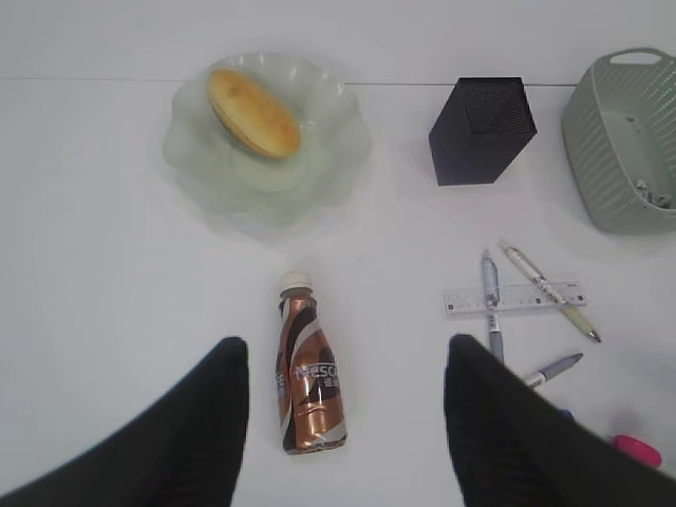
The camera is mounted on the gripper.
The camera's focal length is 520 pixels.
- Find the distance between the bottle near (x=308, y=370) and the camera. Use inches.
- 18.2 inches.
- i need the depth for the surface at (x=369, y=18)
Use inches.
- 28.1 inches.
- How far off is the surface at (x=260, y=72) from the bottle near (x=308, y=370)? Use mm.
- 342 millimetres.
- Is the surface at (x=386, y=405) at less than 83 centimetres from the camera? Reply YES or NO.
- YES.
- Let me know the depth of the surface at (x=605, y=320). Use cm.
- 58.5 centimetres.
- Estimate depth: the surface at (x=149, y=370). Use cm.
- 50.0 centimetres.
